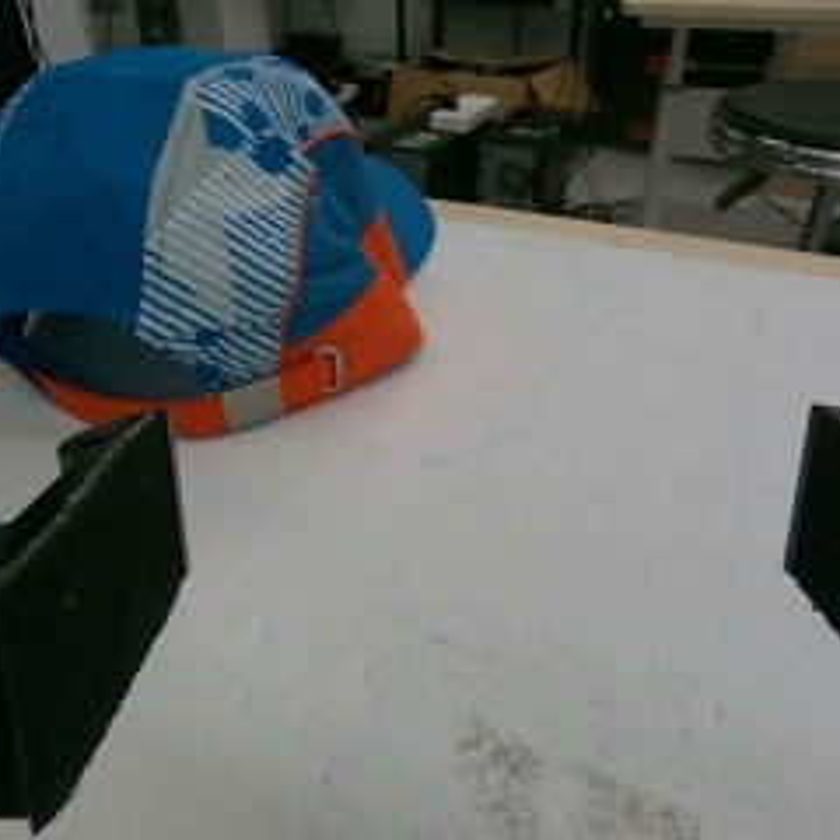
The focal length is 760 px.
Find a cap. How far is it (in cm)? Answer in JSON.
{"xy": [187, 239], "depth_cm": 22.1}
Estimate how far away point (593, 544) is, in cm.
21.5
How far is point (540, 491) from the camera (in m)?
0.23
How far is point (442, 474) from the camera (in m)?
0.24
